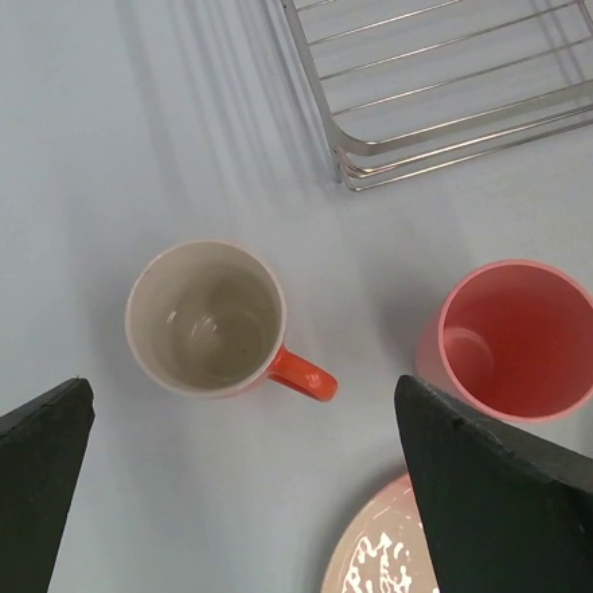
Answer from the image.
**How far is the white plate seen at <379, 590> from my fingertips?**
24 cm

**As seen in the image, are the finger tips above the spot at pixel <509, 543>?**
yes

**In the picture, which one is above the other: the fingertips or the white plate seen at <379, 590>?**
the fingertips

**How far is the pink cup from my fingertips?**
23 cm

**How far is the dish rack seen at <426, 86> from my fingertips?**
33 cm

